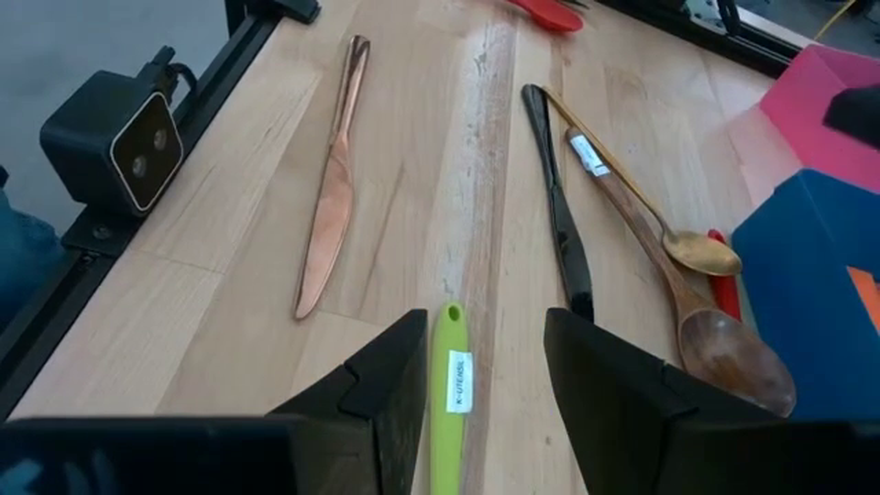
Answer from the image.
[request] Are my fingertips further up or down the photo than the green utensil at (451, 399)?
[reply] up
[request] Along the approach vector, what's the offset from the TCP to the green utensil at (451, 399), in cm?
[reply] 6.9 centimeters
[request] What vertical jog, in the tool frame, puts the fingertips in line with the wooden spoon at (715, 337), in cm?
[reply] down by 8.6 centimeters
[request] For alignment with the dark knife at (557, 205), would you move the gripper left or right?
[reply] right
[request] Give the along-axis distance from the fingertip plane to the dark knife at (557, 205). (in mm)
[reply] 201 millimeters
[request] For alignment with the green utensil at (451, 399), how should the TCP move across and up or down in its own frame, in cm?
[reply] left by 0.7 centimeters and down by 7.8 centimeters
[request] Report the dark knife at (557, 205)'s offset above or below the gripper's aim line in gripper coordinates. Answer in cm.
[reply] down by 2.3 centimeters
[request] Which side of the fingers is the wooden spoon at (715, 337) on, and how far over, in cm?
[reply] right by 15.2 centimeters
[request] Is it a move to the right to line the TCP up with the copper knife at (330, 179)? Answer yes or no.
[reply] no
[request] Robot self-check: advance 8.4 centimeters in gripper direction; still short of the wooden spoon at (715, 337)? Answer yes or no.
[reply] yes
